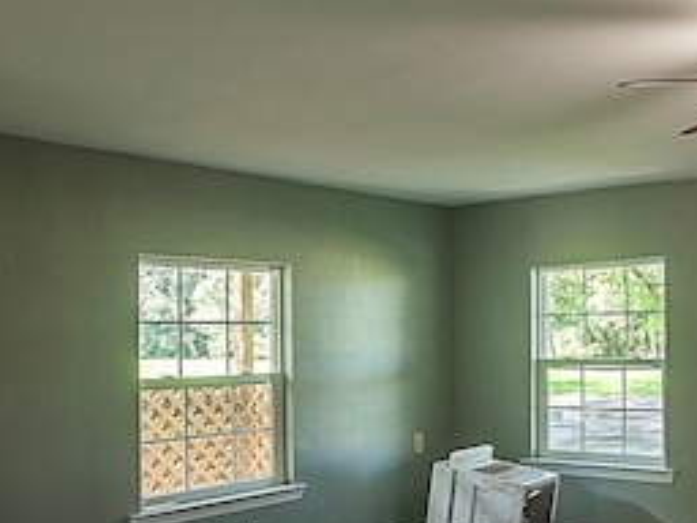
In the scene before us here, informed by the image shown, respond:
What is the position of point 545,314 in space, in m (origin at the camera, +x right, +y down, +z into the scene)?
(1.31, 0.35, 5.56)

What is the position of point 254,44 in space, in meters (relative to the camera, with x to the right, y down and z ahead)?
(-0.26, -0.64, 2.73)

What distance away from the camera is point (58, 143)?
423 centimetres

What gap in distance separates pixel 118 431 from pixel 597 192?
3029 millimetres

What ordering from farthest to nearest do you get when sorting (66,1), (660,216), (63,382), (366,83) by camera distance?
(660,216) → (63,382) → (366,83) → (66,1)

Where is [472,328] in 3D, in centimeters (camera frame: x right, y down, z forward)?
(87, 46, 591)

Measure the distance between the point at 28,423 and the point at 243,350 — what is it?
1234mm

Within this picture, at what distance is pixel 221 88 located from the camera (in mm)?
3225

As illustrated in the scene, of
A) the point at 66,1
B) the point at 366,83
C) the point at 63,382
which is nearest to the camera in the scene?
the point at 66,1

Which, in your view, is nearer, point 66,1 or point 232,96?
point 66,1

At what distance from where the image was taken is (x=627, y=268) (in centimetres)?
516

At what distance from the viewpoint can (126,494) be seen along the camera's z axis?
14.2 feet

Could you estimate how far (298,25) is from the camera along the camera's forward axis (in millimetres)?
2537

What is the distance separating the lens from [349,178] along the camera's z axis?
197 inches

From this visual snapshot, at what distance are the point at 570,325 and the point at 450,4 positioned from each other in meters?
3.50

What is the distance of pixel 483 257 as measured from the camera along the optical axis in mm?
5864

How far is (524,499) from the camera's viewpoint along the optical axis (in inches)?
182

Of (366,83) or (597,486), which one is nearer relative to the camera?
(366,83)

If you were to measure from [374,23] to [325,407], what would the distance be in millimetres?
3137

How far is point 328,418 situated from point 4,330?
1895 mm

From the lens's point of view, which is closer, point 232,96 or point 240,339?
point 232,96

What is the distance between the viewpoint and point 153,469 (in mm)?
4516

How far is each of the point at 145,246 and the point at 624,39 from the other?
2745 mm
